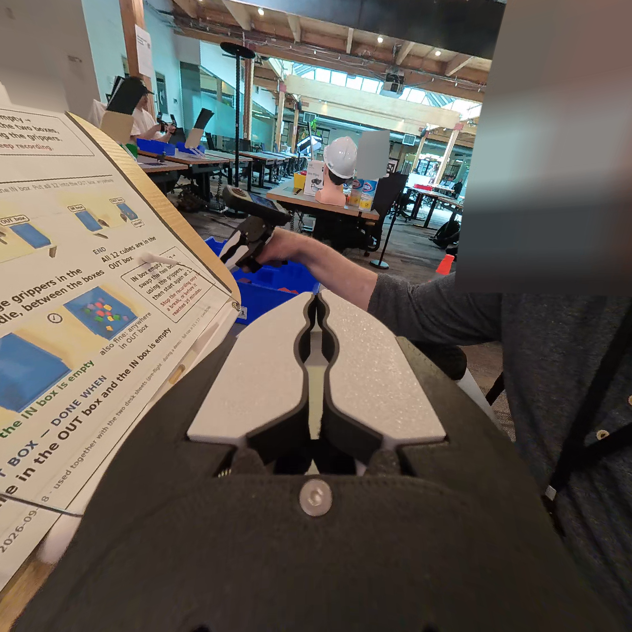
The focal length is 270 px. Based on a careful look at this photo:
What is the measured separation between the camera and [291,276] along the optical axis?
68.2cm

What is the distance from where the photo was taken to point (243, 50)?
3.025 m

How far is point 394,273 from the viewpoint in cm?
318.0

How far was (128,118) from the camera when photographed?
2.091m

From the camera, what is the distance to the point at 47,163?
19.4 centimetres

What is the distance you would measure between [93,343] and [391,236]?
5.139 m

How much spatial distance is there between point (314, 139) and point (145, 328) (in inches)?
151.07

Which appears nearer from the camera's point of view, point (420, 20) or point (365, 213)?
point (365, 213)

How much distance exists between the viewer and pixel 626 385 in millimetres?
255

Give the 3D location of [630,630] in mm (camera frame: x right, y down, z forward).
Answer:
(290, 291, 245)

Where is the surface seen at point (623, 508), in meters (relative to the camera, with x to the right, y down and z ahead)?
(0.301, 0.188, 0.259)

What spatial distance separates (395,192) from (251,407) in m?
2.344

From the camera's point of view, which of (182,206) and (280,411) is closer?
(280,411)

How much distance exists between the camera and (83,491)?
12.7 cm

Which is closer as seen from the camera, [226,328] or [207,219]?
[226,328]

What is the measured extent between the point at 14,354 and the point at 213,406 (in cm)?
13.8

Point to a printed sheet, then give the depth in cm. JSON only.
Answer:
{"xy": [85, 273], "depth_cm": 18.1}

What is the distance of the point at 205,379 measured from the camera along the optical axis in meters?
0.078
